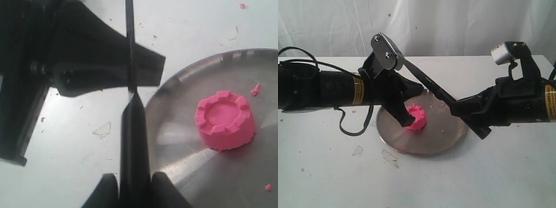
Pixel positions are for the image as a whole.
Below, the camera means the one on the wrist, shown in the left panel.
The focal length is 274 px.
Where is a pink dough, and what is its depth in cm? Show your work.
Position in the image: (225, 120)
Opposite edges: (215, 93), (234, 148)
Size in pixels = sqrt((234 - 215)**2 + (148 - 93)**2) = 58 px
Real size ~ 7.3 cm
Distance = focal length * real size / size in pixels = 274 * 7.3 / 58 = 34.5 cm
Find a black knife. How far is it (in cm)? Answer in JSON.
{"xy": [134, 127], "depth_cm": 11.9}
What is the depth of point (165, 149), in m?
0.367
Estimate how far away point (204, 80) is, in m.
0.409
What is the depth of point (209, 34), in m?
0.472
